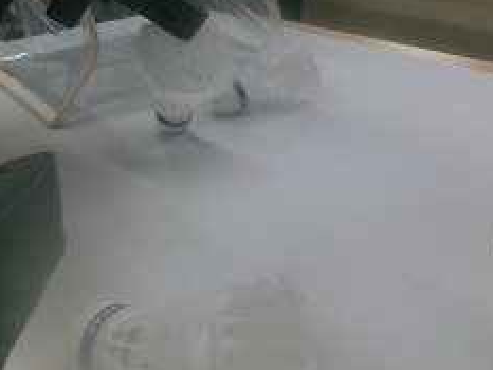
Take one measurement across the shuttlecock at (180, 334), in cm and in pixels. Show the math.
Actual size ≈ 8.7 cm
Edges: (79, 334), (309, 334)
Apparent size = 309 − 79 = 230 px
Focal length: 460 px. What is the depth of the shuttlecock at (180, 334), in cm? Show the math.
Depth = focal length × actual size / apparent size = 460 × 8.7 / 230 = 17.4 cm
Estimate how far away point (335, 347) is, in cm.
16.8
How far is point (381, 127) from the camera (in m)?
0.329
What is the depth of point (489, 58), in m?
1.413
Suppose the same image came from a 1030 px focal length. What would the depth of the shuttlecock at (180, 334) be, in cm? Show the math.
Depth = focal length × actual size / apparent size = 1030 × 8.7 / 230 = 39.0 cm
